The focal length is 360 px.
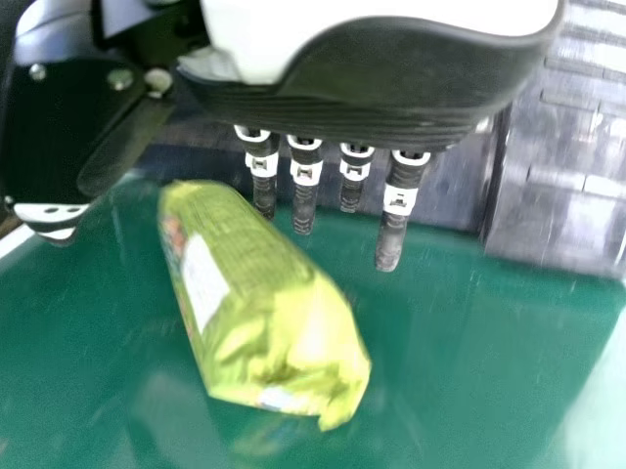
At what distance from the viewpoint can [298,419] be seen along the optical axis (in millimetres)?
112

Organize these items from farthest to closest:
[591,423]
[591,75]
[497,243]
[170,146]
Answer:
1. [170,146]
2. [497,243]
3. [591,75]
4. [591,423]

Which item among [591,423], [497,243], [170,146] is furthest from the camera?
[170,146]

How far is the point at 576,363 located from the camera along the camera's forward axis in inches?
5.16

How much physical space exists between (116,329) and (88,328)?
1.5cm

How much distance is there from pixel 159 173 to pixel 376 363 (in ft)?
0.915

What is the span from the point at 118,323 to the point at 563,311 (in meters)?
0.231

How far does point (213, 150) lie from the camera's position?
29.3 cm

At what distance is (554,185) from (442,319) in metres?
0.097

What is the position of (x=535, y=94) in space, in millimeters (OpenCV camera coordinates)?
(109, -62, 161)

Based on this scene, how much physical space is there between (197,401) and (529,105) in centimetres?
20.6

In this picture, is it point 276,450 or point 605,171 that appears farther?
point 605,171

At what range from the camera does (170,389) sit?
0.389 feet

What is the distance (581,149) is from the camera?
0.526 feet

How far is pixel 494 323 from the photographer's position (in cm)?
16.2

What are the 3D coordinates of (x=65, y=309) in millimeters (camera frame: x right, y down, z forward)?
(-135, 51, 149)

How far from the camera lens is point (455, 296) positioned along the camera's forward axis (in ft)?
0.598

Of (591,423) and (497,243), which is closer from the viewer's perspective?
(591,423)

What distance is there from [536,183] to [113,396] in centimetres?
22.6

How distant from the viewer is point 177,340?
5.63 inches

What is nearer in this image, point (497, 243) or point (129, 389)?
point (129, 389)

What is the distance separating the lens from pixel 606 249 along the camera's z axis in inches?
6.75

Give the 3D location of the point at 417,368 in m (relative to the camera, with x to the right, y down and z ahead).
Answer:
(0.037, 0.065, 0.137)
